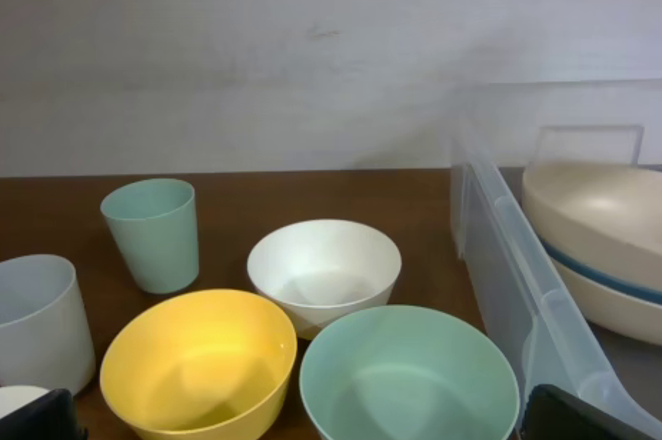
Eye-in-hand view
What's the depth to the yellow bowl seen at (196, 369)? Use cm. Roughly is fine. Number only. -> 31
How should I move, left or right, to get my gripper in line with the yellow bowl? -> left
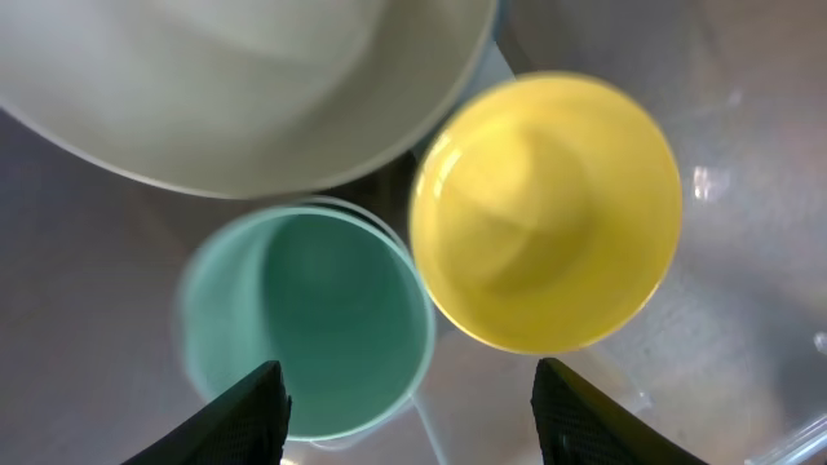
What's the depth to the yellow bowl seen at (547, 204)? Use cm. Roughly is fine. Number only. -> 22
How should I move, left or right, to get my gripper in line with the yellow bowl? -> right
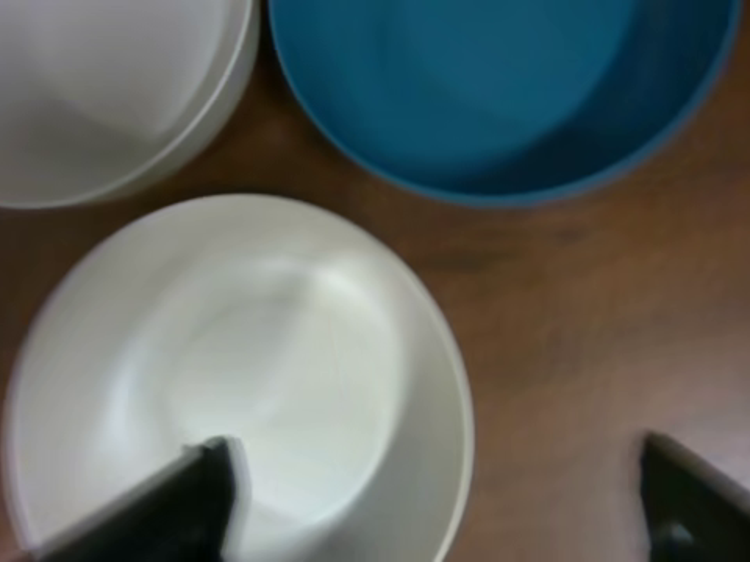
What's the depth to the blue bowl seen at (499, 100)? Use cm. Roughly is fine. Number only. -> 26
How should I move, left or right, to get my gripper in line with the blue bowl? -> right
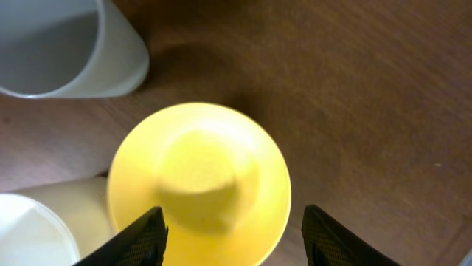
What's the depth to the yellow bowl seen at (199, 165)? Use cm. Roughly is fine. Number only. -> 20
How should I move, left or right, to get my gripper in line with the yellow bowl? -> left
